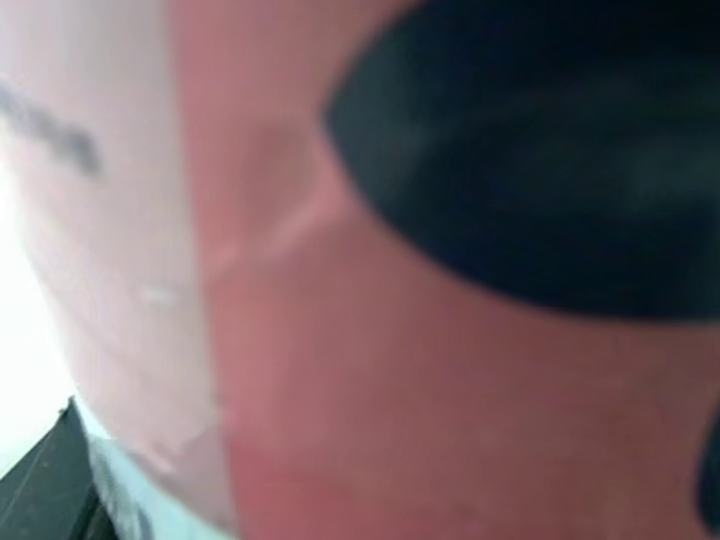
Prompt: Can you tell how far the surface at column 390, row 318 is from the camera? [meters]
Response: 0.049 meters.

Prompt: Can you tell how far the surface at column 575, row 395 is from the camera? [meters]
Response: 0.050 meters.

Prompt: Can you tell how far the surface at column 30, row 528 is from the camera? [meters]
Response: 0.063 meters.

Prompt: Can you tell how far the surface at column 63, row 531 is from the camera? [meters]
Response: 0.063 meters.

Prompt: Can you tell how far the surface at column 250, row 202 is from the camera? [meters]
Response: 0.049 meters.

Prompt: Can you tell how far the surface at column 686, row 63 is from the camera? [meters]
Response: 0.044 meters.

